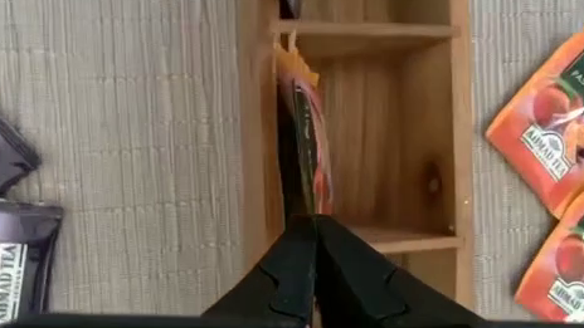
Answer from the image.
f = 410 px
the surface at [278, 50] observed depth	13.1 centimetres
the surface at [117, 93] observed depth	16.1 centimetres
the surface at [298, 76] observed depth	12.9 centimetres
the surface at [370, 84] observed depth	18.4 centimetres
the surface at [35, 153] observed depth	15.2 centimetres
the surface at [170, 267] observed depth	16.6 centimetres
